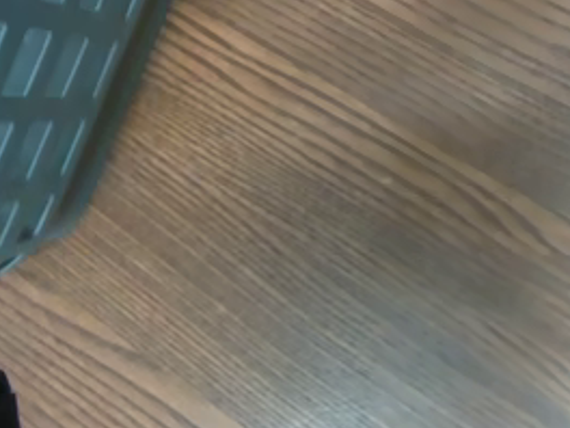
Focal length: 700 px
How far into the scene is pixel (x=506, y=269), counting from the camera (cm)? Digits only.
29.0
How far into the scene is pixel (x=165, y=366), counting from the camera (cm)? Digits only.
35.9
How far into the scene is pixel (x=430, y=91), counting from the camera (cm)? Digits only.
29.5
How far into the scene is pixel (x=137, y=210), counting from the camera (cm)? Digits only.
35.7
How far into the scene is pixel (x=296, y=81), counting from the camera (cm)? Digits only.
31.8
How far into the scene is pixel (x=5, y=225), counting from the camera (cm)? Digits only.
30.1
